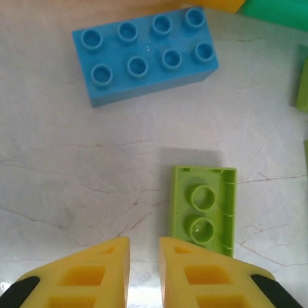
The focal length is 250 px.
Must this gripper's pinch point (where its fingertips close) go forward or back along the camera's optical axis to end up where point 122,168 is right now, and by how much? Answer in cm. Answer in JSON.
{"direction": "forward", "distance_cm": 3.8}

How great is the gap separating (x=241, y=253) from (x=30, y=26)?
0.164 m

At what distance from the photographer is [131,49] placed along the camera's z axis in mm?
114

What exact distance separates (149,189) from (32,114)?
2.77 inches

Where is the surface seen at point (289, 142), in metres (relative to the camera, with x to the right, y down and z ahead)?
(0.078, -0.007, 0.149)

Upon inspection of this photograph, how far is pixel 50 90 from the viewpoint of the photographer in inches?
4.91

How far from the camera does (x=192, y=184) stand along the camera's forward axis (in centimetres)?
13.3

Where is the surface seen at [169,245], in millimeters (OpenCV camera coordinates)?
(5, 29, 82)

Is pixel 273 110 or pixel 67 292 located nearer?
pixel 67 292

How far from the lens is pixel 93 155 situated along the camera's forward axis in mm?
128

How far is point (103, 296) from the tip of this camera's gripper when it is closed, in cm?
3.9

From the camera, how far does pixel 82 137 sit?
0.127 m

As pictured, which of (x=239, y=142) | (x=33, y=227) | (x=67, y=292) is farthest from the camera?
(x=239, y=142)

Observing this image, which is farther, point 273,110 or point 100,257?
point 273,110

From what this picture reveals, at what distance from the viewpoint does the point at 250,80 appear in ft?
0.478

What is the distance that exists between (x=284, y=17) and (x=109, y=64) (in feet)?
0.268

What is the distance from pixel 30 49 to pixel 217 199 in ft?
0.405

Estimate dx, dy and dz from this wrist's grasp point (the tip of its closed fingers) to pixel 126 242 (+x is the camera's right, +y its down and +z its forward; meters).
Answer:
(-0.006, -0.006, -0.009)

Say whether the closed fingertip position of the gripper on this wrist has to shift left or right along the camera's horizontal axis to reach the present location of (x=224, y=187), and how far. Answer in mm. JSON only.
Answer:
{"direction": "right", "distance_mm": 41}

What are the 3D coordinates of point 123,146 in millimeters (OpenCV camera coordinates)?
(-16, -4, 131)

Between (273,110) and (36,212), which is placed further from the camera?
(273,110)

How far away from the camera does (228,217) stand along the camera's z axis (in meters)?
0.132

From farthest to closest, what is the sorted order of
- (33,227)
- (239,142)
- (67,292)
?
(239,142)
(33,227)
(67,292)

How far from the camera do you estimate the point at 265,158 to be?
14.6 cm

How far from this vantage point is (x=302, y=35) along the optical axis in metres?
0.153

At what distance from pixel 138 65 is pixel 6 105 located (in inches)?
2.68

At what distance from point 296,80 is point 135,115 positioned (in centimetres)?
9.8
